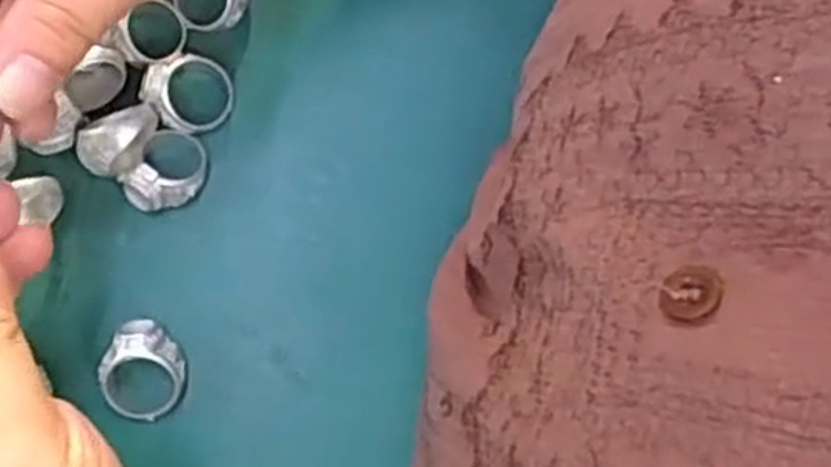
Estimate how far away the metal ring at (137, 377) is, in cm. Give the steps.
Opposite edges: (144, 318), (144, 424)
Real span ≈ 3.3 cm
Apparent span = 424 - 318 = 106 px
Focal length ≈ 1000 px
Depth = focal length * real span / apparent span = 1000 * 3.3 / 106 = 31.1 cm
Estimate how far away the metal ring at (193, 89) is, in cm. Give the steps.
Opposite edges: (139, 93), (235, 93)
Real span ≈ 3.2 cm
Apparent span = 235 - 139 = 96 px
Depth = focal length * real span / apparent span = 1000 * 3.2 / 96 = 33.3 cm
